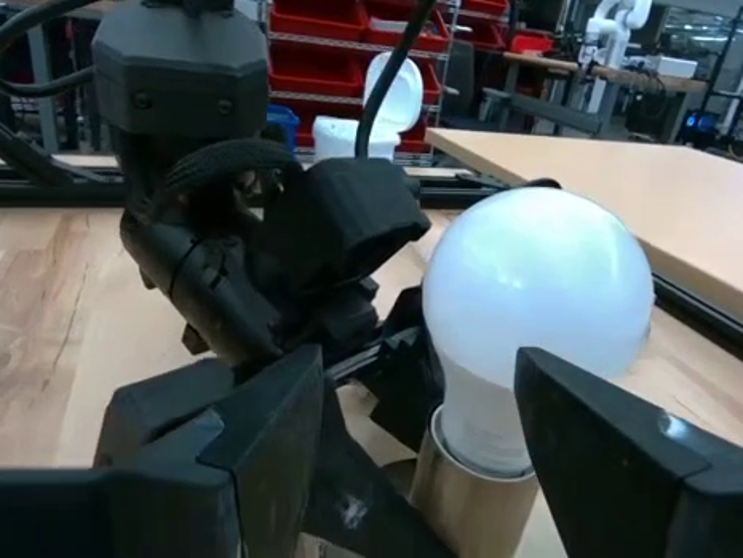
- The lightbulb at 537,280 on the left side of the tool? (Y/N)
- N.
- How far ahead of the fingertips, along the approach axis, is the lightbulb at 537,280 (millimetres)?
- 25 millimetres.
